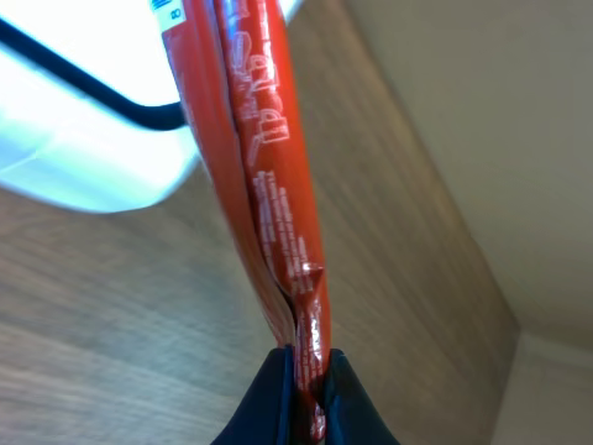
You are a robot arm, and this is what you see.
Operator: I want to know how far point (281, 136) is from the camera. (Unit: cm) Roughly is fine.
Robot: 7 centimetres
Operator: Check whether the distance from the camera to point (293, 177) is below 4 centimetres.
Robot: no
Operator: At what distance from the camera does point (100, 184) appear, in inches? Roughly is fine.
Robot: 4 inches
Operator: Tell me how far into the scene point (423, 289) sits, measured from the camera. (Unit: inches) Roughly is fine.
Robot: 15 inches
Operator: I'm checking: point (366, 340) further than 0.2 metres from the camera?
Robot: yes
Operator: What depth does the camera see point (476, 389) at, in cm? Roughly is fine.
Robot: 54 centimetres
